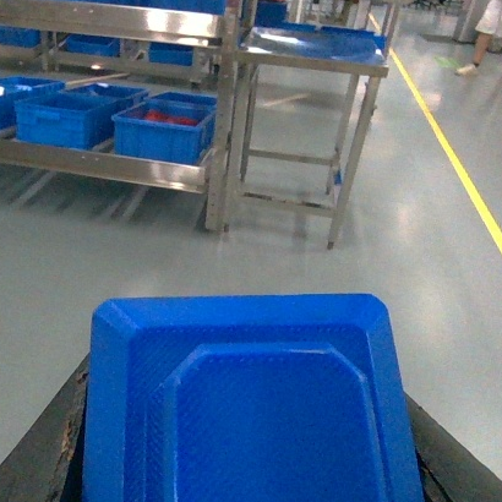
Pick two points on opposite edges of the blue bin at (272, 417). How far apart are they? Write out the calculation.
True size ≈ 4.5 cm
Edge pixels: (87, 417), (408, 417)
Size in the image = 408 − 87 = 321 px
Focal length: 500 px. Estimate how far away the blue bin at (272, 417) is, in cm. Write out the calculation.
Distance = focal length × true size / size in the image = 500 × 4.5 / 321 = 7.0 cm
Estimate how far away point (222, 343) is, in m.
0.07
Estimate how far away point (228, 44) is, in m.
1.76
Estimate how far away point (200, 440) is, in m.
0.06
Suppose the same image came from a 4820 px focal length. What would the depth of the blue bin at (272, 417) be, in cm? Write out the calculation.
Distance = focal length × true size / size in the image = 4820 × 4.5 / 321 = 67.6 cm
